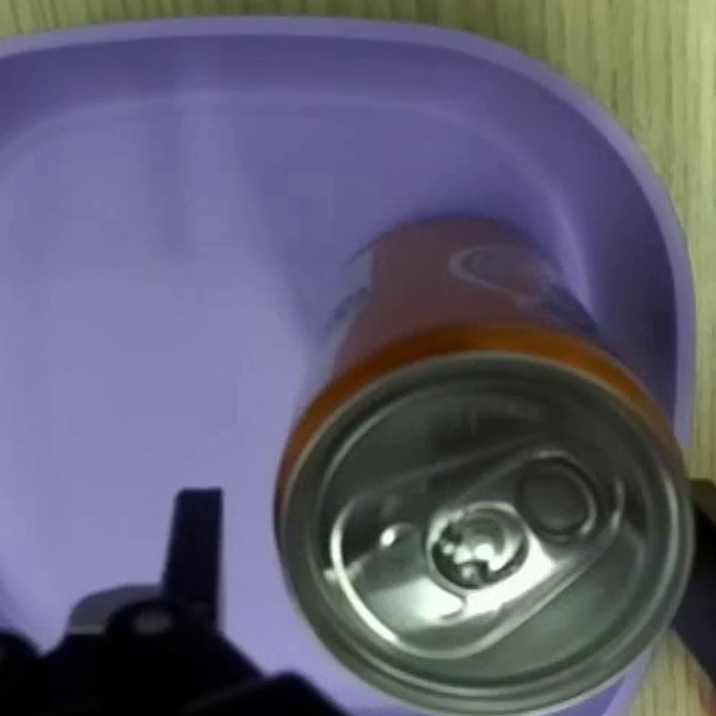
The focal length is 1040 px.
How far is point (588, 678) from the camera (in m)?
0.14
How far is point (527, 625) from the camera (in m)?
0.14
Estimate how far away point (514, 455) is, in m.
0.14
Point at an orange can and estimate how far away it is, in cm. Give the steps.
Location: (479, 484)
Edges: (301, 409), (691, 547)
Apparent span = sqrt((691 - 301)^2 + (547 - 409)^2) = 414 px
Actual span: about 5.4 cm
Depth = focal length * actual span / apparent span = 1040 * 5.4 / 414 = 13.6 cm
